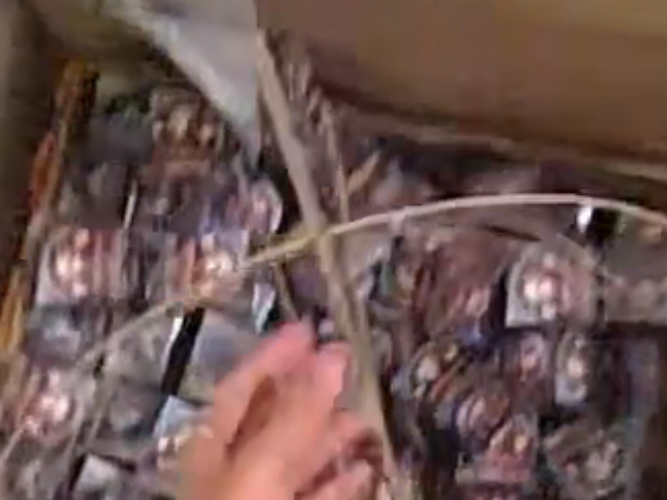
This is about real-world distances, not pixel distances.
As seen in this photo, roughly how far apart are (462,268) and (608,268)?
152 mm

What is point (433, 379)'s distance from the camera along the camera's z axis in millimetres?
983

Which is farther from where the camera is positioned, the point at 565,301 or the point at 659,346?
the point at 659,346

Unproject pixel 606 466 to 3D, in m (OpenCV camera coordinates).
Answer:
(0.216, 0.171, 1.019)

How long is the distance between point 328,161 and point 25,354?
27.6cm

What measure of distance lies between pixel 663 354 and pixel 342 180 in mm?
328

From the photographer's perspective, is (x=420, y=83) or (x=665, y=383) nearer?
(x=420, y=83)

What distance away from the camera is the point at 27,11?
1080 mm

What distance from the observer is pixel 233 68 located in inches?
29.80

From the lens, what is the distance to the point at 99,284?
1.00 meters

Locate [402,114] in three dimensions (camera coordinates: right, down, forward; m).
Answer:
(0.052, -0.102, 0.979)

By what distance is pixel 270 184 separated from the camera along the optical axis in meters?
1.00

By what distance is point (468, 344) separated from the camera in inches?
38.62

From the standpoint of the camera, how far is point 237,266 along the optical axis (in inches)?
39.39

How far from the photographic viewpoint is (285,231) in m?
1.00

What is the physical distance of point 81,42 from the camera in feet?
3.55

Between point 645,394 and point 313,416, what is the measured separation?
2.007 ft

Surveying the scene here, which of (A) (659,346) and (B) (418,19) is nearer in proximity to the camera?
(B) (418,19)

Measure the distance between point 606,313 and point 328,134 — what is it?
0.884 ft

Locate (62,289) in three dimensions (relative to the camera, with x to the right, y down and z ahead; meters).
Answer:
(-0.206, 0.030, 0.994)

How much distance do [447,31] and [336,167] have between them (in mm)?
130
